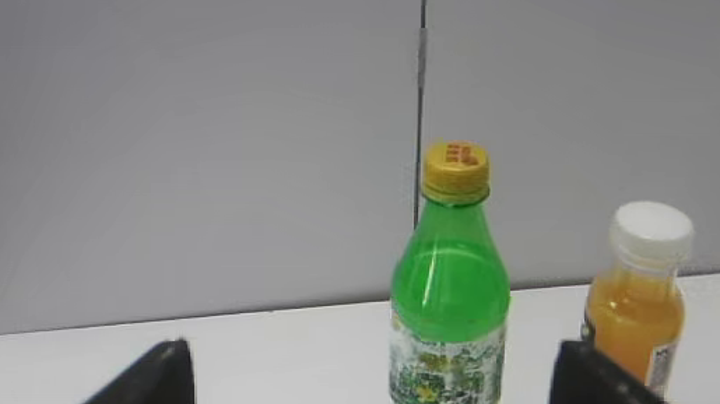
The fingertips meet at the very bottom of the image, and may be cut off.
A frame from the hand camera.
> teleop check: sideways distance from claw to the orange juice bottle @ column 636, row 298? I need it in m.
From here, 0.15 m right.
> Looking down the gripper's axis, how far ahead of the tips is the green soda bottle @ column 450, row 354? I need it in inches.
Approx. 8 in.
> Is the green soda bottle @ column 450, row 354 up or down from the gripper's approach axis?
Move down.
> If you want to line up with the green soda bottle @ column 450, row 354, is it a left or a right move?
Right for the green soda bottle @ column 450, row 354.
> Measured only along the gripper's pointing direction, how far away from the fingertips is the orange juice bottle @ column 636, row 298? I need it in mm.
Around 241 mm to go.
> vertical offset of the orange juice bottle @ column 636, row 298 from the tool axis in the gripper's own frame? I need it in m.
It's 0.11 m down.
